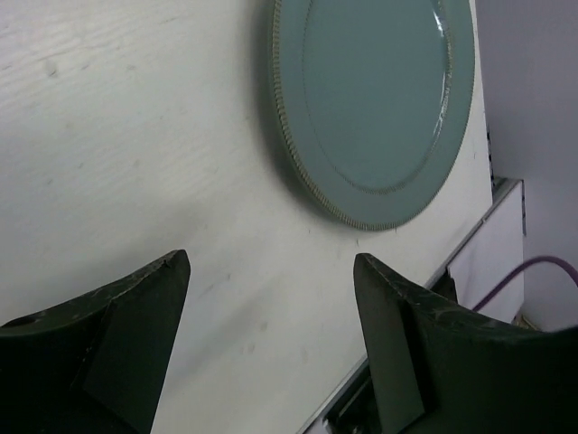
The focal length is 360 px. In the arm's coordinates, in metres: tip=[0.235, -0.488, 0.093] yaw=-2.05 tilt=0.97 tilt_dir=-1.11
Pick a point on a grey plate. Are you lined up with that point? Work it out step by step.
Grey plate: pixel (372, 76)
Spot straight below the gripper: (200, 237)
Offset right in the picture ≈ 0.132 m
Offset up in the picture ≈ 0.102 m
Picture right, in the arm's axes = (cos(yaw), sin(yaw)) = (cos(-2.05), sin(-2.05)) = (-0.461, -0.887)
Picture up, in the arm's axes = (-sin(yaw), cos(yaw)) = (0.887, -0.461)
Move = offset right × picture right + offset up × picture up = 0.132 × (-0.461, -0.887) + 0.102 × (0.887, -0.461) = (0.030, -0.164) m
New position = tip + move = (0.235, -0.488) + (0.030, -0.164) = (0.265, -0.652) m
Distance to move = √(0.030² + (-0.164)²) = 0.167 m
Lined up (within 0.02 m)? 0.167 ≥ 0.02, so no
